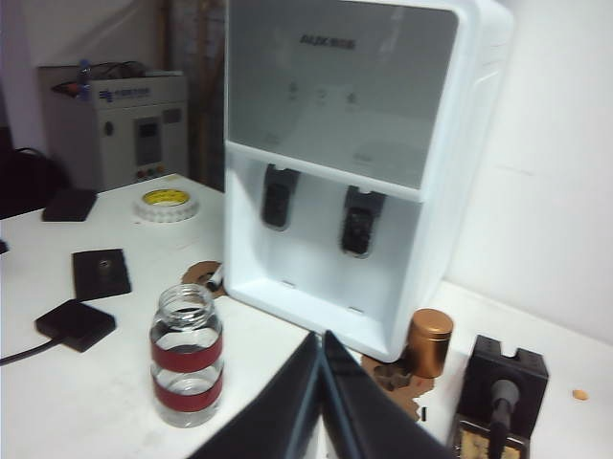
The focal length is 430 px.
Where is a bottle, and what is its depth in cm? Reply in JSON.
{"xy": [186, 329], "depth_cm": 36.9}
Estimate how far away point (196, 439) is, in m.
0.397
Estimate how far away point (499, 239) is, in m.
0.616
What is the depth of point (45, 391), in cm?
43.1
